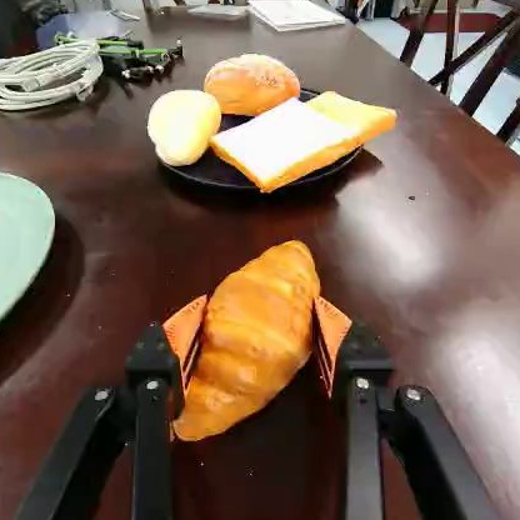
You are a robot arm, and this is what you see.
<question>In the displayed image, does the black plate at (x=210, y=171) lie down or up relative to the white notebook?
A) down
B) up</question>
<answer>A</answer>
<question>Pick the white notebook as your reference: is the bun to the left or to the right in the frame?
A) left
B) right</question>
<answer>A</answer>
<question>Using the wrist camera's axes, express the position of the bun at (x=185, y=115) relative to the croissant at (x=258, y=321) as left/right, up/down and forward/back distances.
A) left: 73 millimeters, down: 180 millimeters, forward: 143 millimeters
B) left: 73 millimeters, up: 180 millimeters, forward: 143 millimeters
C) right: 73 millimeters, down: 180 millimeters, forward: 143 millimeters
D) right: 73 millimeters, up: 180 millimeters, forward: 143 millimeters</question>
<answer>B</answer>
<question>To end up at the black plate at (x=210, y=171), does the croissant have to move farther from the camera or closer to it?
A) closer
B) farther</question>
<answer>B</answer>
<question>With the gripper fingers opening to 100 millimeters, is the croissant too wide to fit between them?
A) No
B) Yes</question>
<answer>A</answer>
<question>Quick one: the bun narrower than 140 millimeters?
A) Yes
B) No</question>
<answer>A</answer>
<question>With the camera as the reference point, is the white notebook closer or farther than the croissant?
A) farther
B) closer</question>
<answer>A</answer>
